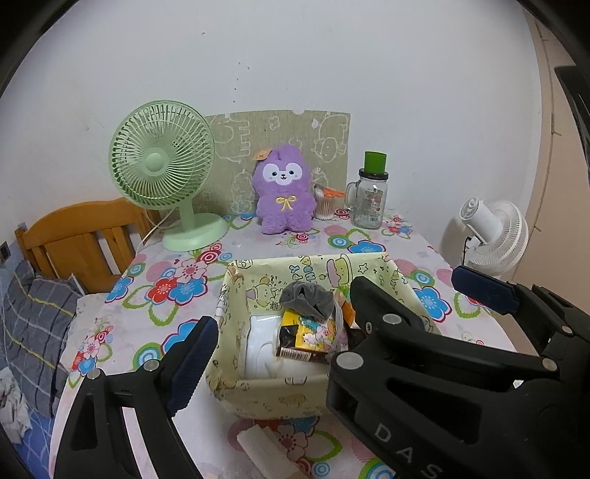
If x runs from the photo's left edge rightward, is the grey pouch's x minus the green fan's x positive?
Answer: yes
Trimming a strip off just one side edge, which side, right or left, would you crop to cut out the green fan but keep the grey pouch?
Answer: left
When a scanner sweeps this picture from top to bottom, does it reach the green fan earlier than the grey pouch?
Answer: yes
